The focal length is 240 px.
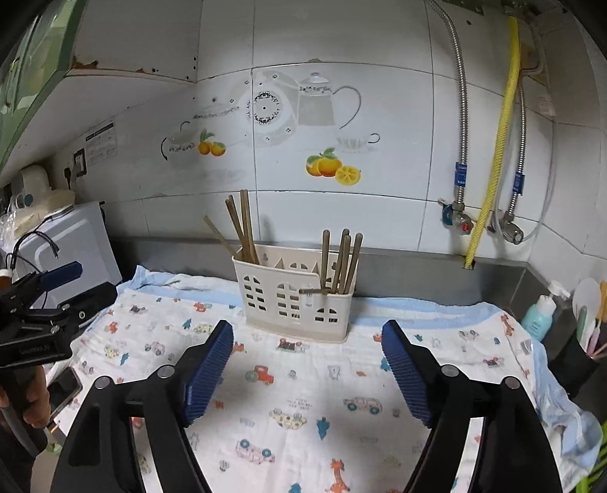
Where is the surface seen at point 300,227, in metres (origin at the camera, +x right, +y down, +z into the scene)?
(-0.006, -0.039, 0.485)

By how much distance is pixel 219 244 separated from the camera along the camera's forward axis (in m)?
0.500

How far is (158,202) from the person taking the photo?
51.3cm

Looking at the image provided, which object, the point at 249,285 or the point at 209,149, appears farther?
the point at 209,149

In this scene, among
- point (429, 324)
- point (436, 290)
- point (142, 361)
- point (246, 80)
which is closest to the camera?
point (142, 361)

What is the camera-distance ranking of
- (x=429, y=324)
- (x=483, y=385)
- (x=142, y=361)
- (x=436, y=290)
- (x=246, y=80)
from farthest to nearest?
1. (x=436, y=290)
2. (x=429, y=324)
3. (x=246, y=80)
4. (x=142, y=361)
5. (x=483, y=385)

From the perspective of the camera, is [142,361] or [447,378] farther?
[142,361]

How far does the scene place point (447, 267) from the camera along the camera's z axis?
1.427ft

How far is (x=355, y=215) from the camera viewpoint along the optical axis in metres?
0.455

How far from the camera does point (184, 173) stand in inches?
18.56

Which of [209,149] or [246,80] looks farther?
[209,149]

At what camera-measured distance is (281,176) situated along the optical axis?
445mm

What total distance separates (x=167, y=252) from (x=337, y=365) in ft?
1.554

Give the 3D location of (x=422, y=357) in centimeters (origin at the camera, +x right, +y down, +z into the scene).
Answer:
(4.8, 4.4, 8.2)

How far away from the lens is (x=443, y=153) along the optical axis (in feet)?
1.210

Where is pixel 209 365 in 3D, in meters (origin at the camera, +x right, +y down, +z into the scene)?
(-0.038, 0.048, 0.084)

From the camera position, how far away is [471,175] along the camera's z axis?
36.8 cm

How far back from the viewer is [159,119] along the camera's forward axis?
1.380 ft

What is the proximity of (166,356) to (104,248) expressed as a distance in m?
0.368

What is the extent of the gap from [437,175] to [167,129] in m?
0.568

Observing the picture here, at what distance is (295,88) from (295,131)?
84 millimetres

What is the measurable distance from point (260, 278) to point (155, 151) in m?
0.401

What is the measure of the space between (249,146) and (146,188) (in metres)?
0.305
